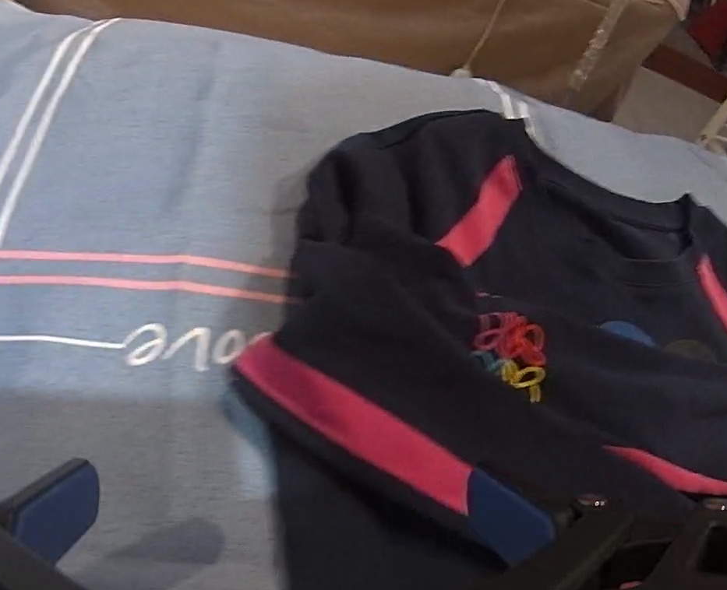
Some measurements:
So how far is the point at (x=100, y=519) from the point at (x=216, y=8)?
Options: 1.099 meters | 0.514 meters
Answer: 1.099 meters
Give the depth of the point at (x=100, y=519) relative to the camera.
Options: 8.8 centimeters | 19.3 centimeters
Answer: 19.3 centimeters
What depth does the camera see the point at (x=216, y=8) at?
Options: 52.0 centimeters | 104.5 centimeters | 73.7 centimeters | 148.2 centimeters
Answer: 104.5 centimeters
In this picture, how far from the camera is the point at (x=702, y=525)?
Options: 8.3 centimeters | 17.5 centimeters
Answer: 8.3 centimeters
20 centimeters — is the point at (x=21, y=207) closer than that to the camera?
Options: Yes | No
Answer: No
